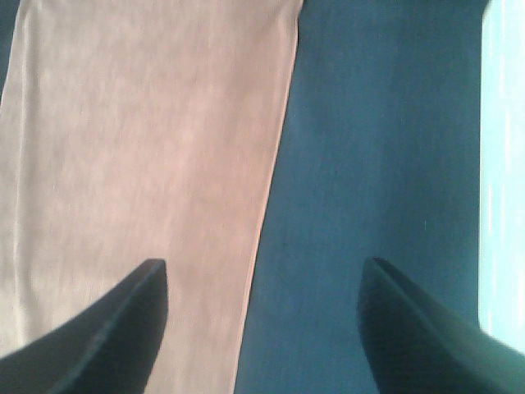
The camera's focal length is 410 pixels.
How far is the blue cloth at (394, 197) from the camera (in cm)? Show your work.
Real span: about 17.5 cm
Opposite edges: (269, 195), (478, 199)
Span in the image = sqrt((478 - 269)^2 + (199 - 195)^2) = 209 px
Depth = focal length * real span / span in the image = 410 * 17.5 / 209 = 34.3 cm
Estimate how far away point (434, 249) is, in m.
0.346
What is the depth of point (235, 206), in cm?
38.6
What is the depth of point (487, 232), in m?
0.332
